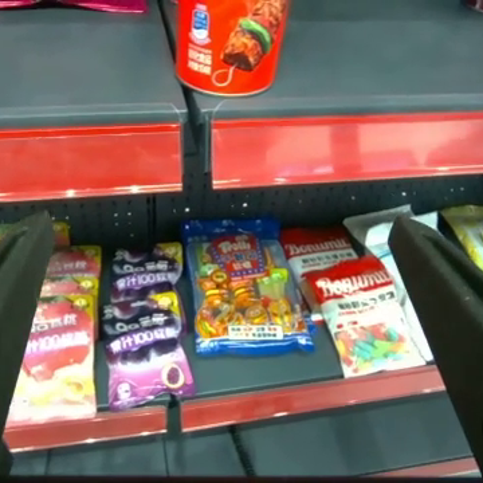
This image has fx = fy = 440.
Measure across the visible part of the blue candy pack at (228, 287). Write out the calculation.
Physical size ≈ 15.5 cm
Opposite edges: (193, 292), (293, 280)
Apparent size = √((293 - 193)² + (292 - 280)²) = 101 px
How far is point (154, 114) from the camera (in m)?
0.245
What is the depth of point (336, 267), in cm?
67.5
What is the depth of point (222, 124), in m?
0.250
